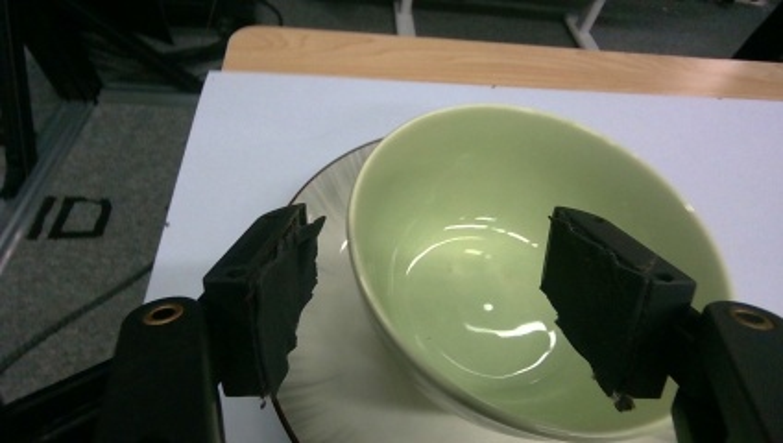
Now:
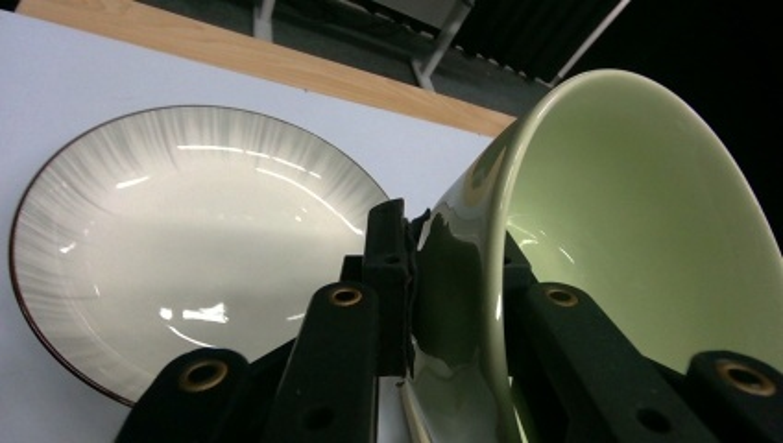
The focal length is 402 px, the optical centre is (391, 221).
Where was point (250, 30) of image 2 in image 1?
[393, 27]
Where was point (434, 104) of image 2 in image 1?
[639, 67]
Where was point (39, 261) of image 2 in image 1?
hidden
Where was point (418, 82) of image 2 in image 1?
[576, 41]
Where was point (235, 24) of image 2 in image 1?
[379, 24]
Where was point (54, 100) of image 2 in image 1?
[264, 151]
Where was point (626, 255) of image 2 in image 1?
out of view
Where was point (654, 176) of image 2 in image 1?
out of view
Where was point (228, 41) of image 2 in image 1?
[399, 48]
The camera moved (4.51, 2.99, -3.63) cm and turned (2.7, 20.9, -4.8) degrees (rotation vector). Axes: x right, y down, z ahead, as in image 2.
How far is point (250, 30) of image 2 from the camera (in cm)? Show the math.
Match in image 1: (393, 27)
Lens distortion: small
With the camera's turn undone = (393, 27) rotated by (-2.7, -20.9, 4.8) degrees = (258, 34)
Parallax in x = 258 - 250 = 8 px, too small to triangulate
Depth by eye ≈ 148.7 cm
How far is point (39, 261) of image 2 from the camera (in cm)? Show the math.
Match in image 1: hidden, so can't triangulate
Depth by eye ≈ 15.5 cm
